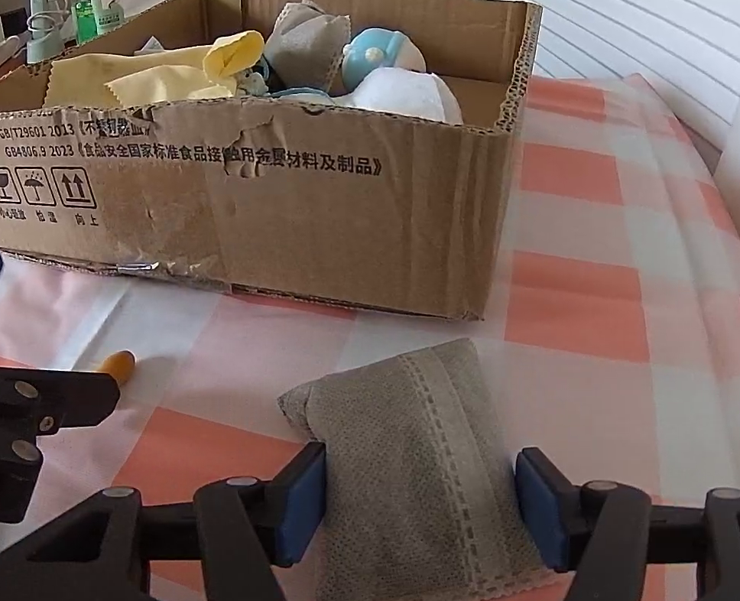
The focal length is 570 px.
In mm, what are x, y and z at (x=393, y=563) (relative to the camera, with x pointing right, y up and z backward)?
(5, -66, -134)

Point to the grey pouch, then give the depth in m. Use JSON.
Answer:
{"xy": [416, 476], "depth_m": 0.145}

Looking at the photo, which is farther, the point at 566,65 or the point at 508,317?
the point at 566,65

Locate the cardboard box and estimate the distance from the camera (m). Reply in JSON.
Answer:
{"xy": [263, 201], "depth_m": 0.188}

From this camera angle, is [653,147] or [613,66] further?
[613,66]

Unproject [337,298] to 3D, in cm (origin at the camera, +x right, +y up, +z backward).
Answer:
(-1.2, 0.1, -20.9)

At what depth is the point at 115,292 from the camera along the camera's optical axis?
227mm

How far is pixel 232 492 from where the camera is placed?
0.10 meters

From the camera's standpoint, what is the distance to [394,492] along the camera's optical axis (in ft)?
0.47

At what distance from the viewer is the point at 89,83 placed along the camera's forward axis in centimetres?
27.9

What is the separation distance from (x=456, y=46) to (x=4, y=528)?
14.84 inches

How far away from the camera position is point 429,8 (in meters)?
0.36

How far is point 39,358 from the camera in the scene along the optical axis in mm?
202

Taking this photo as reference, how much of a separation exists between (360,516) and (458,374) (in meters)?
0.05

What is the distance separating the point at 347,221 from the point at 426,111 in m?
0.12

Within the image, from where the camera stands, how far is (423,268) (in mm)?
190

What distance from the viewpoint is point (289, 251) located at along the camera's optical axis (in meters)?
0.20

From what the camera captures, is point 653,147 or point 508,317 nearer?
point 508,317

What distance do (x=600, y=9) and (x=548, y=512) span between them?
552 mm
